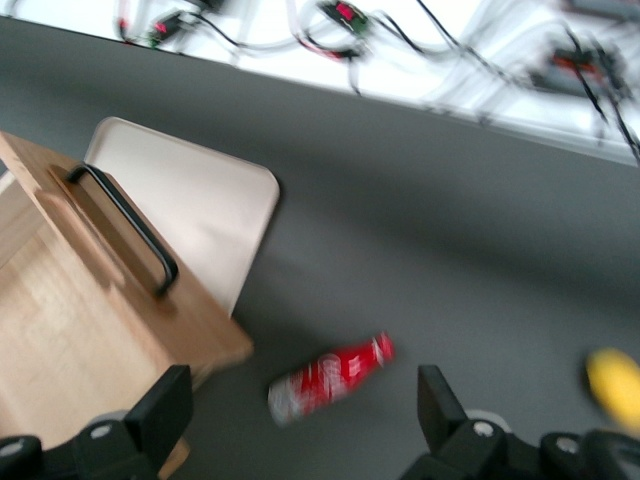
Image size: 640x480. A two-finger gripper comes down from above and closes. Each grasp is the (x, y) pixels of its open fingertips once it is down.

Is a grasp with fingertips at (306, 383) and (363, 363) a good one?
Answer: No

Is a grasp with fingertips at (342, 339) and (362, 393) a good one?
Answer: Yes

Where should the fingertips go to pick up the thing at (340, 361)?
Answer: [[320, 353], [341, 397]]

